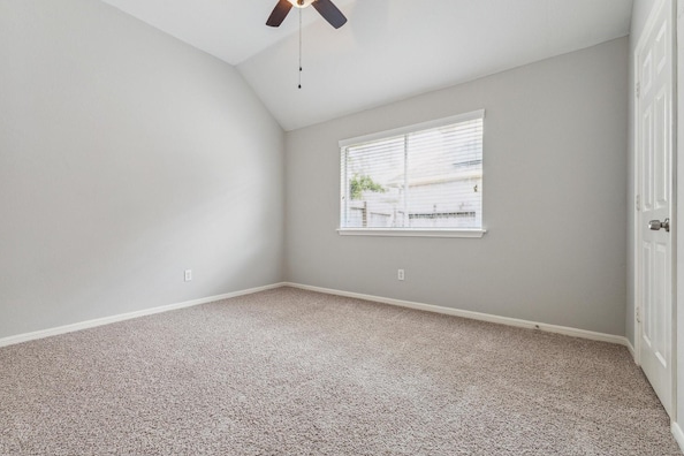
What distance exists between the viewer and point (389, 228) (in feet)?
12.6

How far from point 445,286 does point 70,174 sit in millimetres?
3628

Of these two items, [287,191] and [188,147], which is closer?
[188,147]

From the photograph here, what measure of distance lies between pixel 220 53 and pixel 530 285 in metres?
4.14

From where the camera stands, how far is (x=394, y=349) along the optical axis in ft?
7.78

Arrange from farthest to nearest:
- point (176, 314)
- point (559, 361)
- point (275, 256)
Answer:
point (275, 256), point (176, 314), point (559, 361)

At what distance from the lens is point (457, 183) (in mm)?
3338

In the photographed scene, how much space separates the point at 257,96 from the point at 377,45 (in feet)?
6.24

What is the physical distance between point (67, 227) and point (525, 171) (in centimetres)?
403

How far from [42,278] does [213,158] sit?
78.3 inches

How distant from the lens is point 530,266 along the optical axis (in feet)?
9.38

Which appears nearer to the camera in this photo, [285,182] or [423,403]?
[423,403]

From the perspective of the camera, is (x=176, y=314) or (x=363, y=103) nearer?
(x=176, y=314)

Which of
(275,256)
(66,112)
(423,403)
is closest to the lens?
(423,403)

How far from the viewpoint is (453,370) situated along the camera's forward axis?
6.62 feet

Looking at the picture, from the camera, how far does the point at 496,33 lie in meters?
2.75

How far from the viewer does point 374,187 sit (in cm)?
406

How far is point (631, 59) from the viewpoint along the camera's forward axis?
7.69ft

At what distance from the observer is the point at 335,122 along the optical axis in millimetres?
4294

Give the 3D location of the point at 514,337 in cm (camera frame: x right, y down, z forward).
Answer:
(139, 89, 261)

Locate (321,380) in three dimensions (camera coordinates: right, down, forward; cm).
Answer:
(-12, 89, 187)

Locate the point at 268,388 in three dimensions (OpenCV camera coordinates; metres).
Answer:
(-0.41, 0.89, 1.78)

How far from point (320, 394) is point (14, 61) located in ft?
11.0
